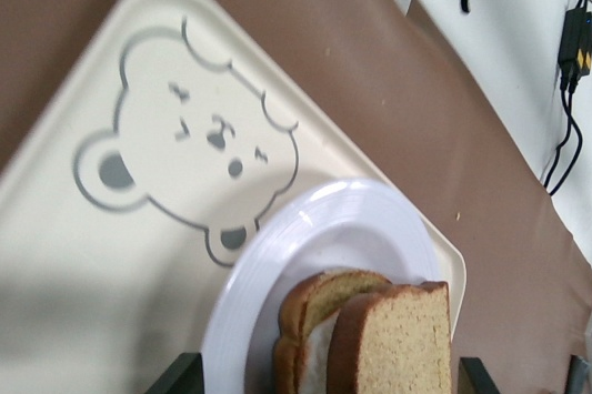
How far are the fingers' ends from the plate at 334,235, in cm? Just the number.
13.6
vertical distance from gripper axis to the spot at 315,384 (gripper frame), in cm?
down by 3.9
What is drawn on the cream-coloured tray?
a cartoon bear face
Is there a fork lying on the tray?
No, there is no fork visible on the tray.
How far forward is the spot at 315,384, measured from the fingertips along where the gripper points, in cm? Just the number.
7.6
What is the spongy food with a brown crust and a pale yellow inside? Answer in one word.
bread
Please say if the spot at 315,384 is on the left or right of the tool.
left
